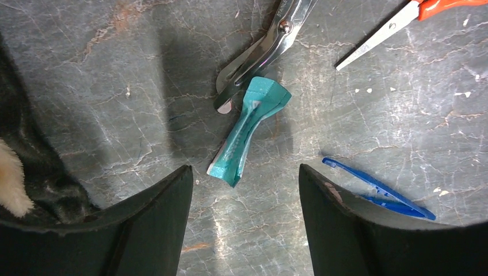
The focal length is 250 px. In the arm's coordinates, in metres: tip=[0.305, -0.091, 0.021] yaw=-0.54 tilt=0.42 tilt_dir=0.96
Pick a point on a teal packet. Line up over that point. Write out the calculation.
Teal packet: pixel (266, 97)
Going straight down, the gripper lands at: (244, 164)
Gap right in the picture ≈ 0.012 m
Gap up in the picture ≈ 0.044 m
Picture right, in the arm's axes = (cos(yaw), sin(yaw)) = (cos(-0.54), sin(-0.54)) = (0.858, -0.514)
Picture up, in the arm's axes = (-sin(yaw), cos(yaw)) = (0.514, 0.858)
Move = gap right · picture right + gap up · picture up = 0.012 · (0.858, -0.514) + 0.044 · (0.514, 0.858) = (0.033, 0.032) m
Target = tip + move = (0.305, -0.091) + (0.033, 0.032) = (0.338, -0.059) m
Distance to move = √(0.033² + 0.032²) = 0.046 m
Lined up before moving (within 0.02 m)? 0.046 ≥ 0.02, so no
